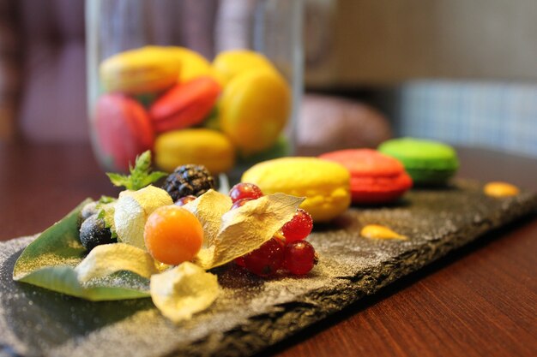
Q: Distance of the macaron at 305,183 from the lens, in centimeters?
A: 39.7 cm
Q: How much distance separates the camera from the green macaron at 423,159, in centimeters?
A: 48.9 cm
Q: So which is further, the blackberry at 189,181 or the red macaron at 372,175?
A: the red macaron
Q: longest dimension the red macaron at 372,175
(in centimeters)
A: 4.1 cm
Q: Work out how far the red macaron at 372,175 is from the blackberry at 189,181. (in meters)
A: 0.108 m
